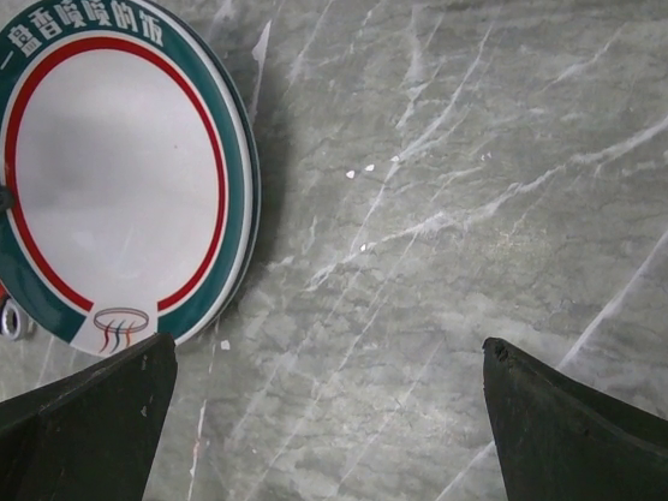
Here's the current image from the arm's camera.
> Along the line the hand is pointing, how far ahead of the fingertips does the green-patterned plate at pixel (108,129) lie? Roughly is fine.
0.19 m.
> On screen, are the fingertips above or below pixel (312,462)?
Above.
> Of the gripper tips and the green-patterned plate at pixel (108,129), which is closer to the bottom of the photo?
The gripper tips.
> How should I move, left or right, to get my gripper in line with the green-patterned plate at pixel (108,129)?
Left.
